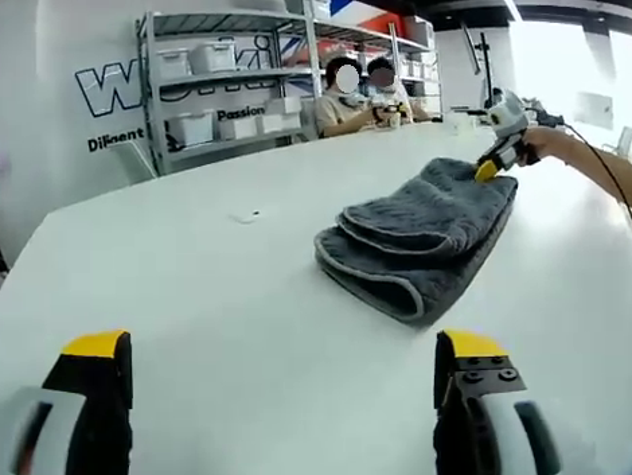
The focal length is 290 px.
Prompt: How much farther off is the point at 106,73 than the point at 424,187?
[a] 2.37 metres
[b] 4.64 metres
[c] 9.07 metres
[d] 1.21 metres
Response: d

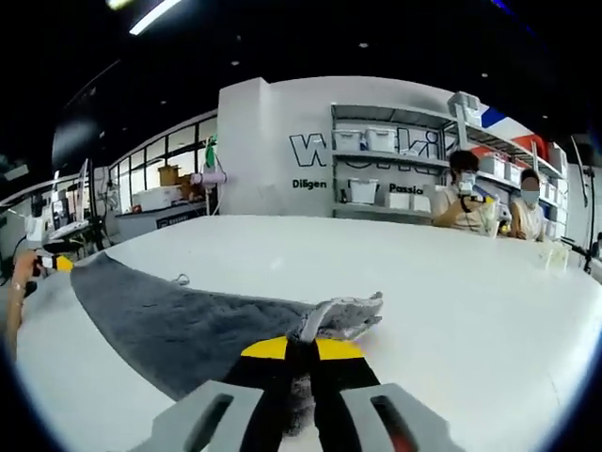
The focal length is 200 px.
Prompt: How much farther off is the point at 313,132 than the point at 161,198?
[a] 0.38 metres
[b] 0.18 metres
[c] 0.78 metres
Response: c

